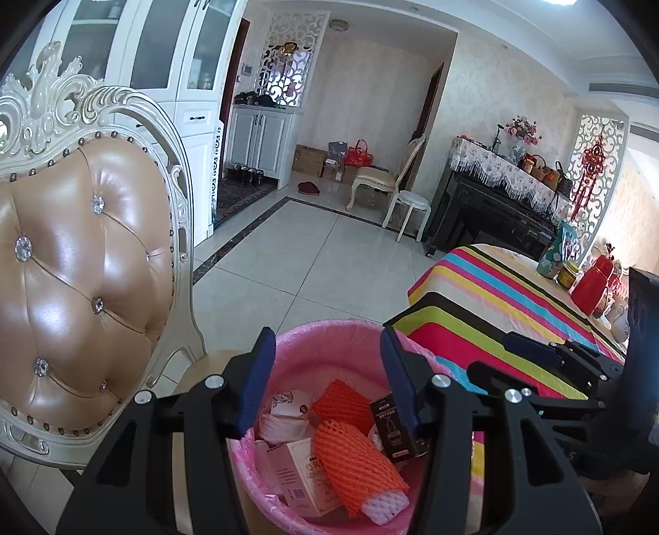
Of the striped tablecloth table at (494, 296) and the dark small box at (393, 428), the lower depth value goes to the dark small box.
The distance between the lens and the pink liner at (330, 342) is 0.3 m.
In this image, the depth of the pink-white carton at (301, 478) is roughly 0.2 m.
